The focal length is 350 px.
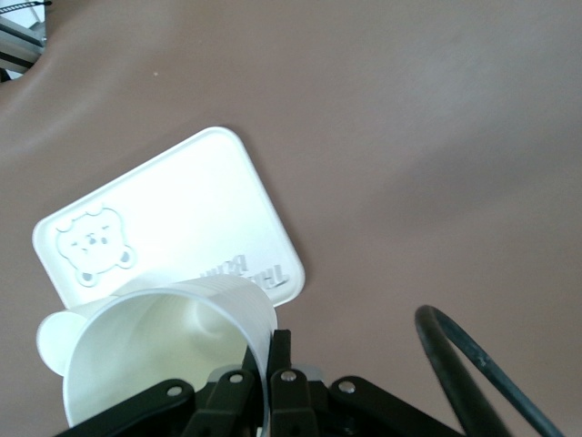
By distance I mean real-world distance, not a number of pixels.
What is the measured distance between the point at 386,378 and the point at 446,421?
8.8cm

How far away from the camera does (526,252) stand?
379 mm

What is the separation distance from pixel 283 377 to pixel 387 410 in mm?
36

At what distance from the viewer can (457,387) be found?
0.091 metres

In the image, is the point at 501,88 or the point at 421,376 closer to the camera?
the point at 501,88

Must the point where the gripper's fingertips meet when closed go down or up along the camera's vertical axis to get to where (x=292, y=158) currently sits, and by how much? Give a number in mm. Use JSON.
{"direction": "up", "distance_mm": 129}

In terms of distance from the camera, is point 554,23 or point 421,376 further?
point 421,376

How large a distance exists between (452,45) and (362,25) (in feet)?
0.315

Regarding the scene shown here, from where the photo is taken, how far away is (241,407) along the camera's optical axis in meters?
0.099

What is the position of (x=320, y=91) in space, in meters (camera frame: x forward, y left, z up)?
(0.388, -0.030, 0.142)

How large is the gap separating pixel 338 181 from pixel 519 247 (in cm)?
20.9

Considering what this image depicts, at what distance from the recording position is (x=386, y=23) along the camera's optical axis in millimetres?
369

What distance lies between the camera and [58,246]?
1.499 feet

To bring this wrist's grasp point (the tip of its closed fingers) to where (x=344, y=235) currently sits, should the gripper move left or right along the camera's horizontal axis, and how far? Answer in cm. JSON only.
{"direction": "right", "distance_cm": 6.9}

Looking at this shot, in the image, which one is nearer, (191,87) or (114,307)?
(114,307)

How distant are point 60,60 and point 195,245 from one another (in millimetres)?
279

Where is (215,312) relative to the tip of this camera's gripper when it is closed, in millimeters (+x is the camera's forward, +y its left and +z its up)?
(52, 37, 3)

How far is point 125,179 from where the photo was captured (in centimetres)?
42.9

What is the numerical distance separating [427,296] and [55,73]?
520 millimetres

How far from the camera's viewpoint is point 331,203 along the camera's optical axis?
40.2 cm

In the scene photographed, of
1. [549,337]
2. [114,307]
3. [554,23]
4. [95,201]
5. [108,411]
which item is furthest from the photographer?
[95,201]

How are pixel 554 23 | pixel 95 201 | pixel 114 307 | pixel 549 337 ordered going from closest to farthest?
pixel 114 307 < pixel 554 23 < pixel 549 337 < pixel 95 201

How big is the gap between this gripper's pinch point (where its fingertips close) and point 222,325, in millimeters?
61

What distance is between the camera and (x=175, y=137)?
1.370ft

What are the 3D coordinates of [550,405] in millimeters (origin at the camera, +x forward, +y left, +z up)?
(396, -292, -210)

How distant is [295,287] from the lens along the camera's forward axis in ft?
1.362

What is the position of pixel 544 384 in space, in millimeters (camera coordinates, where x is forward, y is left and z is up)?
(394, -284, -186)
